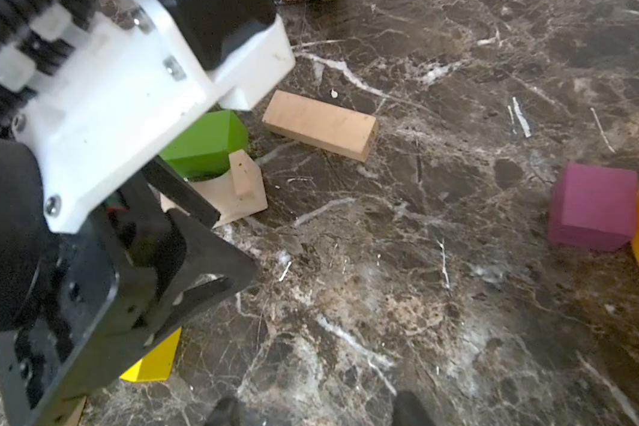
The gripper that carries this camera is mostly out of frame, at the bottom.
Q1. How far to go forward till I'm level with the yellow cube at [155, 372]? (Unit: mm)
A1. 102 mm.

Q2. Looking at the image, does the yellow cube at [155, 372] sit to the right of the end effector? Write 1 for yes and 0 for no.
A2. 0

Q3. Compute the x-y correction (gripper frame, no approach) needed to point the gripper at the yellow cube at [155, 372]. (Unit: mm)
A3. Left: 94 mm and down: 108 mm.

